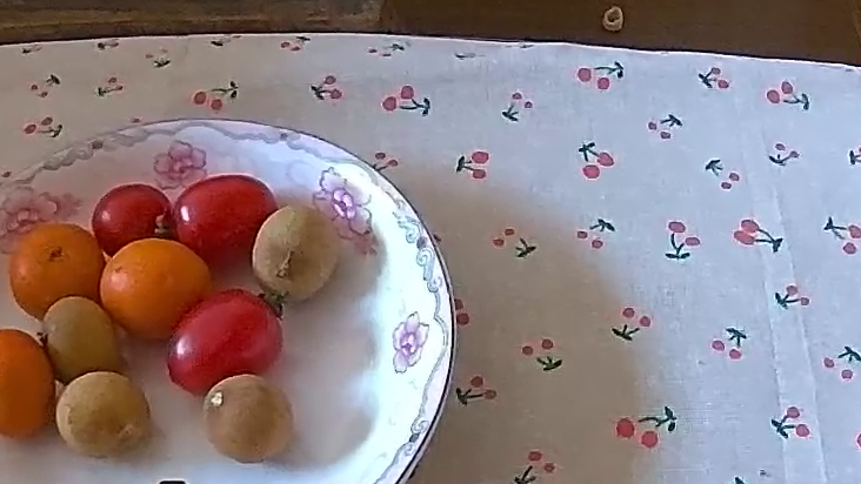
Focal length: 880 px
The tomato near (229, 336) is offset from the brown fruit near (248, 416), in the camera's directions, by 0.7 cm left, 2.2 cm up and 1.4 cm forward.
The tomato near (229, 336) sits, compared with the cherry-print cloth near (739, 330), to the left in the photo.
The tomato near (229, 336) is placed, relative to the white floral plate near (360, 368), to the left in this shot.
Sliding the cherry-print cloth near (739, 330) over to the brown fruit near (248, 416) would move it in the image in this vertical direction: down.
